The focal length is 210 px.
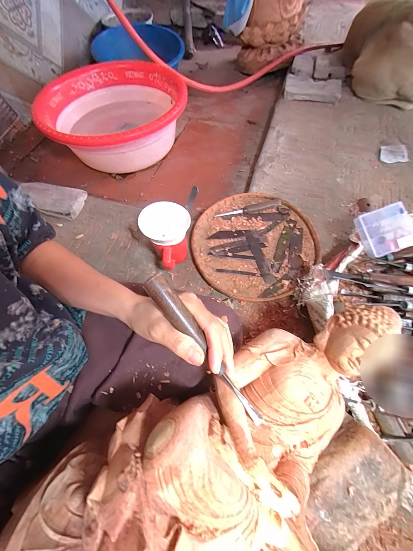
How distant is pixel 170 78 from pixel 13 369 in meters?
0.982

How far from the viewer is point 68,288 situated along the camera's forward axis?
0.271 metres

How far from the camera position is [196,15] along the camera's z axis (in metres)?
1.420

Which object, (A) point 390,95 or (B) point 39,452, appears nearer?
(B) point 39,452

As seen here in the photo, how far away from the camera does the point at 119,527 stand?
135mm

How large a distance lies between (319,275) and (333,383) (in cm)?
21.7

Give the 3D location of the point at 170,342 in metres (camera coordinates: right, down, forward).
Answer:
(-0.034, 0.063, 0.197)

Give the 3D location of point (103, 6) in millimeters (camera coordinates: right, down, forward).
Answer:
(-531, -1382, 1090)

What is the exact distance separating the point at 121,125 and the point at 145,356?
0.916 meters

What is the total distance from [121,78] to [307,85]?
729mm

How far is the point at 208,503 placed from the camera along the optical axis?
0.145 metres

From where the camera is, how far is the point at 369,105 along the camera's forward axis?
0.795 m

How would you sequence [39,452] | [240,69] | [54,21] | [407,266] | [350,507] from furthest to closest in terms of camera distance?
[240,69] > [54,21] > [407,266] > [39,452] > [350,507]

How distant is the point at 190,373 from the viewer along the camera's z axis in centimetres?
27.8

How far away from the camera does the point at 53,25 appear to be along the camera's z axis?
2.994 feet

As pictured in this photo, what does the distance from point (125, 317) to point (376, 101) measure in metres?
1.142

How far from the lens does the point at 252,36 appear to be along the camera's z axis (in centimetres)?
101.3

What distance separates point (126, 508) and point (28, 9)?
148.9 cm

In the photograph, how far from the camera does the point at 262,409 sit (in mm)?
228

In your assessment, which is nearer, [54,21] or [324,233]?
[324,233]

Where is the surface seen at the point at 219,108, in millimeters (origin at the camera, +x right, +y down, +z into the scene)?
(62, -764, 970)

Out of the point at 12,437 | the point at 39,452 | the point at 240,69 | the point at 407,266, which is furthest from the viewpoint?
the point at 240,69
